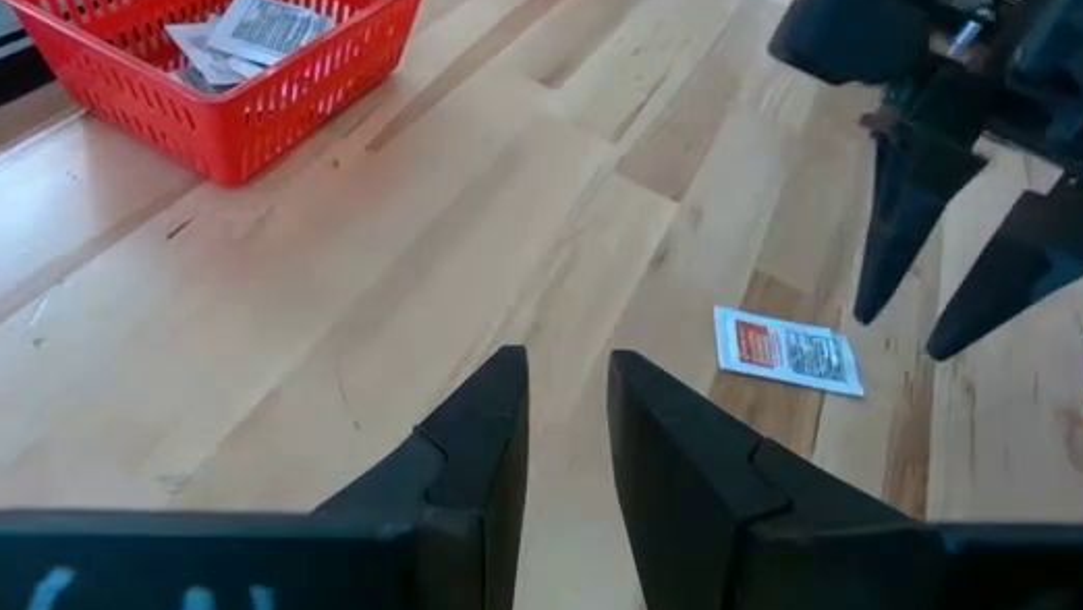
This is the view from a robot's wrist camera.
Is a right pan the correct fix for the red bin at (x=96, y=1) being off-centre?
no
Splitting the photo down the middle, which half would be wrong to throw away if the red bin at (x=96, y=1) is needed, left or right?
left
